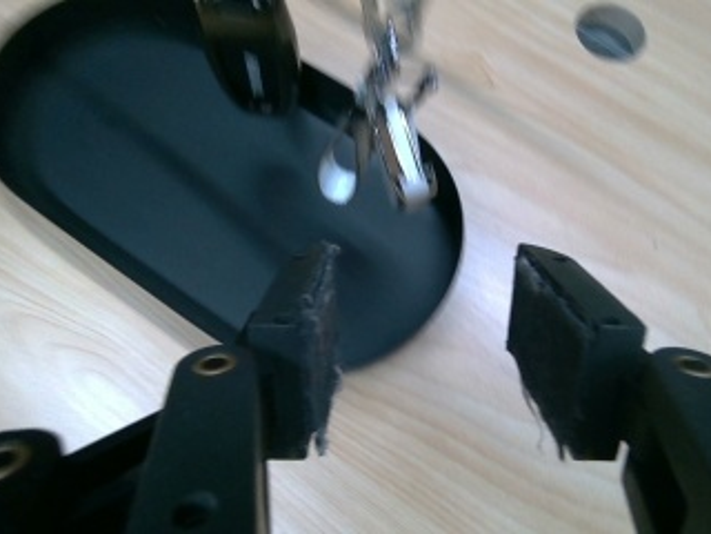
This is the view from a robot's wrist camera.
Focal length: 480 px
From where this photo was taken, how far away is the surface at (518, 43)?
12.8 inches
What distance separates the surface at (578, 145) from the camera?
11.9 inches
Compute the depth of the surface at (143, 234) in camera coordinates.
11.2 inches
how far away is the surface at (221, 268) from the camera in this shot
11.0 inches
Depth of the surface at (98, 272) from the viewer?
11.0 inches
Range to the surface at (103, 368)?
10.4 inches
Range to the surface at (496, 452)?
9.8 inches
